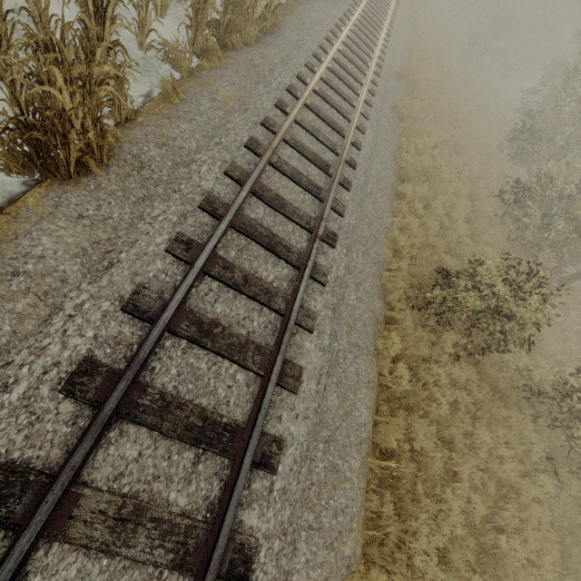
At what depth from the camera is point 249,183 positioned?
501 centimetres

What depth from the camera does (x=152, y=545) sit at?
2.68 metres

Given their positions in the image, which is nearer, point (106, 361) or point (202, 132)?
point (106, 361)

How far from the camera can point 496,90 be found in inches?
1132

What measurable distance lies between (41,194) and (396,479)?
265 inches

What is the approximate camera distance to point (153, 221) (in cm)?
414

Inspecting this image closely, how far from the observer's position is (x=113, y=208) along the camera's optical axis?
4.02 meters

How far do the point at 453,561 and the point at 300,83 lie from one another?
10845mm

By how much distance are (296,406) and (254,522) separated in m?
1.34

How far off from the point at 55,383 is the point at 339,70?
38.1ft

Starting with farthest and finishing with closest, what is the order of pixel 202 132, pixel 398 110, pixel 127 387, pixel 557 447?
1. pixel 398 110
2. pixel 557 447
3. pixel 202 132
4. pixel 127 387

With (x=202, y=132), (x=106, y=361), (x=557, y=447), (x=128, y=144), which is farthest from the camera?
(x=557, y=447)

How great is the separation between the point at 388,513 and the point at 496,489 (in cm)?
347

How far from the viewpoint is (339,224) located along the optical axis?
6.25 m

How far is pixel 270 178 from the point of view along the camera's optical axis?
18.7 ft

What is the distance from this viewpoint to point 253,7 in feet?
24.6

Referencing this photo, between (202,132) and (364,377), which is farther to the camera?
(202,132)

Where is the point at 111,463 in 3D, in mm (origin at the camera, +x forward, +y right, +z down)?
(2801, -1729, 1667)

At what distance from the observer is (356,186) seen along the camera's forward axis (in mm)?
7242

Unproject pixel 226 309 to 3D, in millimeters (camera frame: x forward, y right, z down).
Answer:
(4086, -900, 262)

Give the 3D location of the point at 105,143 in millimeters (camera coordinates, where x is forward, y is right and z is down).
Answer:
(4043, -2571, -2040)

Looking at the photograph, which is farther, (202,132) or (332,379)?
(202,132)

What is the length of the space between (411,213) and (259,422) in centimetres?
837
